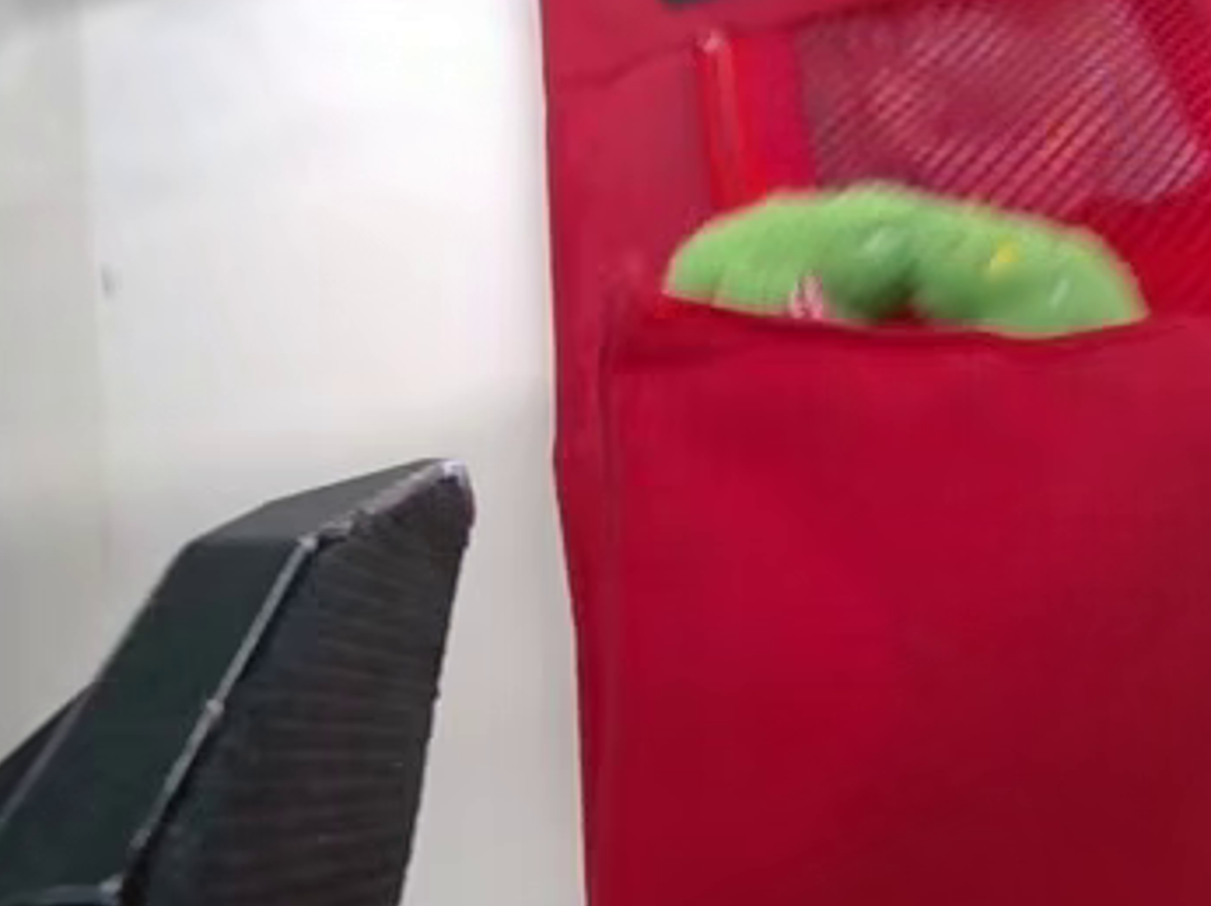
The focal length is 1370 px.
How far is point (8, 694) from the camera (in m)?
0.22
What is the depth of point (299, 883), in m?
0.07
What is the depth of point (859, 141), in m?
0.28
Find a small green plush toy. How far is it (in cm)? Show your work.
Location: (862, 253)
Edge pixels: (690, 241), (1127, 273)
Span in the image = sqrt((1127 - 690)**2 + (273 - 241)**2) = 438 px
True span ~ 7.6 cm
Distance = focal length * true span / span in the image = 1370 * 7.6 / 438 = 23.8 cm
